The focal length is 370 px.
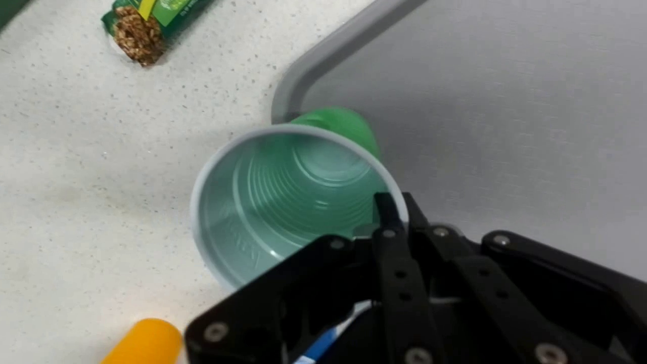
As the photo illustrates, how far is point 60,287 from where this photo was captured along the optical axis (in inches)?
15.21

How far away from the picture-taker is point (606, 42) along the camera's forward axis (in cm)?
25.2

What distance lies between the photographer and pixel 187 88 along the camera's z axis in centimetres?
29.2

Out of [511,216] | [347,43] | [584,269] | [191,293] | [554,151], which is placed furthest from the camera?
[191,293]

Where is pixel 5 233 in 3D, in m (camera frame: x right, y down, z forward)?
(-0.318, 0.055, 0.364)

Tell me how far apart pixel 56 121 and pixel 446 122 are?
321 mm

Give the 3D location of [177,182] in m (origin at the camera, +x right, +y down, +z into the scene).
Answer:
(-0.132, 0.004, 0.326)

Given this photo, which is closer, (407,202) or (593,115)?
(407,202)

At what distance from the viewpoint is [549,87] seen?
0.27m

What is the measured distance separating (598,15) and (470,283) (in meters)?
0.25

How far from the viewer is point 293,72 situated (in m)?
0.26

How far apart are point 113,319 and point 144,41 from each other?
303 mm

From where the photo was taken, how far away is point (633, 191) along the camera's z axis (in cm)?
29.1

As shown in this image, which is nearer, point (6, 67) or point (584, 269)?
point (584, 269)

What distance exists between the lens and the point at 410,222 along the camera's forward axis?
0.459 feet

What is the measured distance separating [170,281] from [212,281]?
0.04 meters

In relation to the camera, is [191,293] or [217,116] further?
[191,293]

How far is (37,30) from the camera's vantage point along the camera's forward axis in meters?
0.28

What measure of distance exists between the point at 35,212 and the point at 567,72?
1.539 ft

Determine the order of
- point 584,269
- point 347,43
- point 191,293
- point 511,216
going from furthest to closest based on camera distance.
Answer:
point 191,293 > point 511,216 > point 347,43 > point 584,269

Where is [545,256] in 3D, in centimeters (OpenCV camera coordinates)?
(6.6, 2.4, 11.2)

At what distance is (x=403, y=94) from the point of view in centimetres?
27.7

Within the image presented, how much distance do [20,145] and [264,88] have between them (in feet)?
0.74
